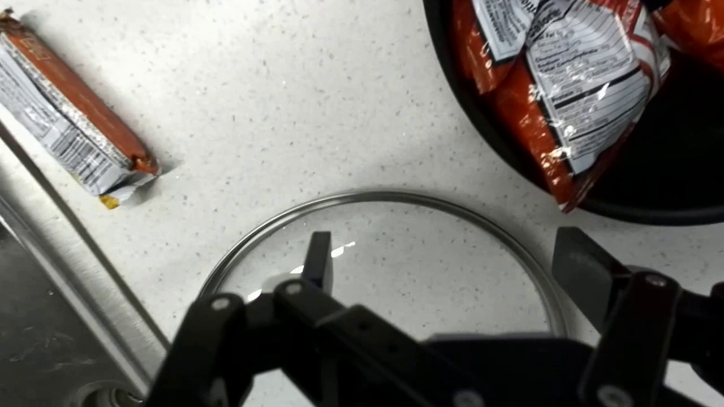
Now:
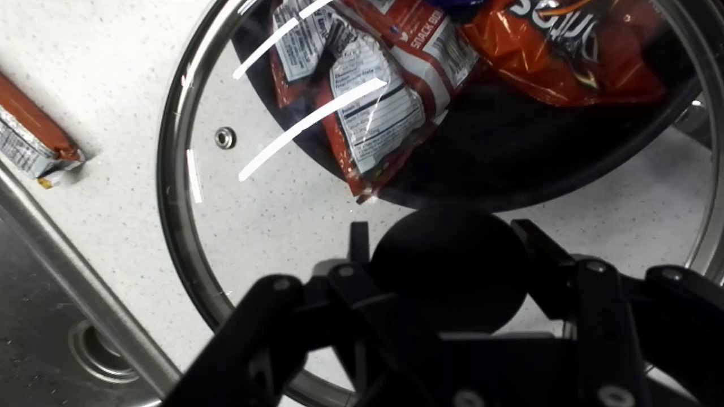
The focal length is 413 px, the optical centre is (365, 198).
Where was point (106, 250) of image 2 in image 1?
[168, 290]
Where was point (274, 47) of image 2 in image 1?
[475, 21]
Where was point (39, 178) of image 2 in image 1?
[103, 196]
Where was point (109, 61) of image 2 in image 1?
[210, 50]
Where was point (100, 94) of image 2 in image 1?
[192, 91]
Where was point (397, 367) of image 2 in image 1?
on the gripper
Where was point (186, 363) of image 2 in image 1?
out of view
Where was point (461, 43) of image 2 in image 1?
[658, 31]
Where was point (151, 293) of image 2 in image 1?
hidden
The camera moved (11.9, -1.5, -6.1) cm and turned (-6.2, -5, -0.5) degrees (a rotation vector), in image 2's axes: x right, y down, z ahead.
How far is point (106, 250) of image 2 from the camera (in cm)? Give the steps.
Same point in image 1: (168, 290)
Lens distortion: small
Without the rotation = (168, 290) rotated by (6.2, 5, 0.5) degrees = (213, 240)
Disparity in x = 213 − 106 = 107 px
Pixels from centre = 213 − 365 = -152 px
Depth = (focal length × move right − pixels from centre × move ahead) / disparity = (413 × 11.9 − (-152) × (-6.1)) / 107 = (4914.7 − 927.2) / 107 = 3987.5 / 107 = 37.3 cm
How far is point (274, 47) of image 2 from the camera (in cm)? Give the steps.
Same point in image 1: (475, 21)
Lens distortion: small
Without the rotation = (475, 21) rotated by (6.2, 5, 0.5) degrees = (524, -40)
Disparity in x = 524 − 274 = 250 px
Pixels from centre = 524 − 365 = 159 px
Depth = (focal length × move right − pixels from centre × move ahead) / disparity = (413 × 11.9 − 159 × (-6.1)) / 250 = (4914.7 − (-969.9)) / 250 = 5884.6 / 250 = 23.5 cm
